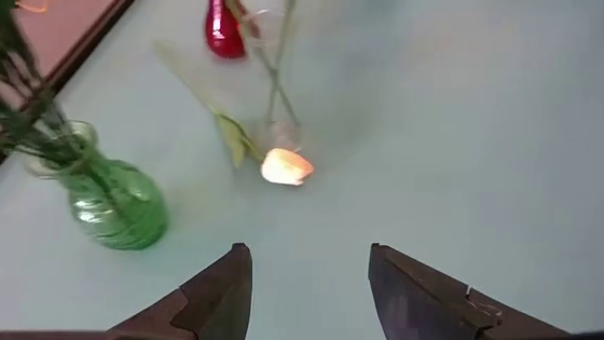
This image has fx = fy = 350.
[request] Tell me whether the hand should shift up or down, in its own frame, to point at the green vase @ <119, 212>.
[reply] Down.
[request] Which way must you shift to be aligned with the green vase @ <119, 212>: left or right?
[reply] Left.
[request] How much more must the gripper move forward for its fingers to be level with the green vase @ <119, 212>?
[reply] 17.0 cm.
